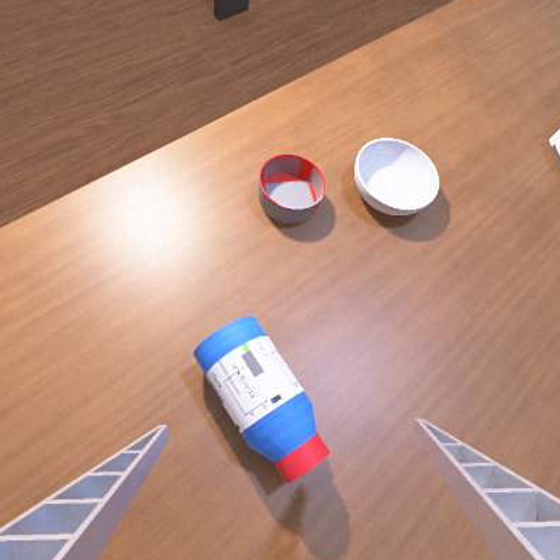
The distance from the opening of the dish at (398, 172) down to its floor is 2 centimetres.
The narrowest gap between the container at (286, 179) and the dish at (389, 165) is 3 centimetres.
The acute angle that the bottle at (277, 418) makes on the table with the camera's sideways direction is 56 degrees.
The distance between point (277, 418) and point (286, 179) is 20 centimetres.
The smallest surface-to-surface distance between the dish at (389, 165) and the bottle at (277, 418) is 14 centimetres.
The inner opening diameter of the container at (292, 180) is 5 centimetres.
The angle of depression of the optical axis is 62 degrees.
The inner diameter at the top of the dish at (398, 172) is 7 centimetres.
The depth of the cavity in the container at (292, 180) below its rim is 2 centimetres.
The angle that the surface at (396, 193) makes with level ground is 0 degrees.
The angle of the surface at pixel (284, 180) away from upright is 90 degrees.
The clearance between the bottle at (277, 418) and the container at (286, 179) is 9 centimetres.
